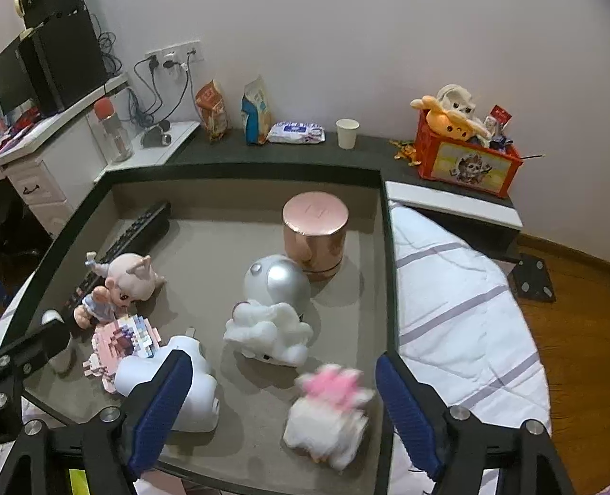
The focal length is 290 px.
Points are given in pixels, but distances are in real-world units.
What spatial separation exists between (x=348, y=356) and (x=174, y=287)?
14.7cm

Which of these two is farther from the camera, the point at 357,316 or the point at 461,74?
the point at 461,74

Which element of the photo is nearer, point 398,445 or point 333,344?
point 398,445

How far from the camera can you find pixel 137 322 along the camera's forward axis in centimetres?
17.6

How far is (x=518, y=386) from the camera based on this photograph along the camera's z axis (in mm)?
161

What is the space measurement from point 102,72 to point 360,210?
119.2 cm

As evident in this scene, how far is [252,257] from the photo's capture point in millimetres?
244

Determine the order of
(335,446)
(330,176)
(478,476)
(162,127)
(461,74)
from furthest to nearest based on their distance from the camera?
(162,127), (461,74), (330,176), (335,446), (478,476)

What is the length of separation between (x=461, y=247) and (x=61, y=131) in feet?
3.628

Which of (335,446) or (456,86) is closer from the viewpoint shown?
(335,446)

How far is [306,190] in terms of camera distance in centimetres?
25.3

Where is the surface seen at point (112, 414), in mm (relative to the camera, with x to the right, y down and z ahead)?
(-56, 47, 61)

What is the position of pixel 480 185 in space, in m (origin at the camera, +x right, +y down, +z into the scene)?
(0.565, -0.211, 0.810)

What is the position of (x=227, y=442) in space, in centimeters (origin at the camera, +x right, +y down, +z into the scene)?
(-4.6, 11.9, 14.7)

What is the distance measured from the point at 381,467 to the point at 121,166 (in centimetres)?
112.2

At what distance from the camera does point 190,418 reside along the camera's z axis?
0.413 feet

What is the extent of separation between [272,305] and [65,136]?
103.4 cm

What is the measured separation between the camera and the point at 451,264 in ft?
0.775

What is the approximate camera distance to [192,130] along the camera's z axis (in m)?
1.023

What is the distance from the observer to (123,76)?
889 mm

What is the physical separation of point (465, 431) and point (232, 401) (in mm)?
148

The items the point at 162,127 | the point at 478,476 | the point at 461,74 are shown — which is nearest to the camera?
the point at 478,476

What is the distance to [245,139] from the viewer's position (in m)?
0.956
